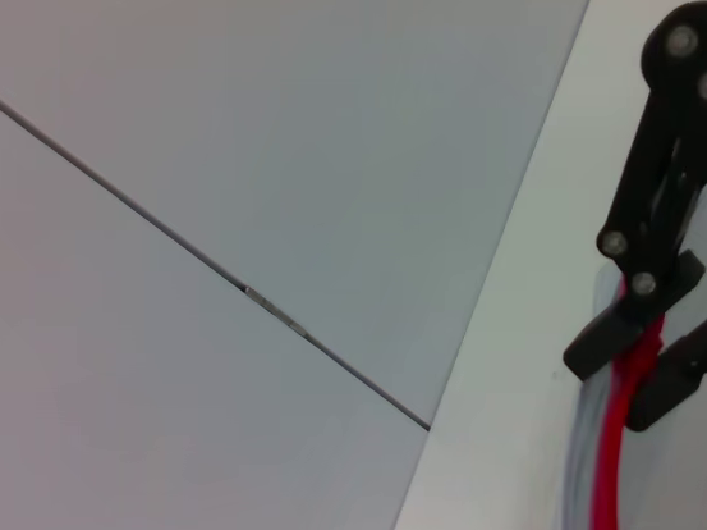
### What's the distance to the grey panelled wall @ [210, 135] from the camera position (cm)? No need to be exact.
~39cm

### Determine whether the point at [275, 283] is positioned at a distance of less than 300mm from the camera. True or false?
false

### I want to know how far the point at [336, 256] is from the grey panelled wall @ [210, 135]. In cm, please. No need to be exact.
~11cm

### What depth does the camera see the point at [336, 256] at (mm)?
~448mm

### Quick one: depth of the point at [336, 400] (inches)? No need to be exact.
~18in

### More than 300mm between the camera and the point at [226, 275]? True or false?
true

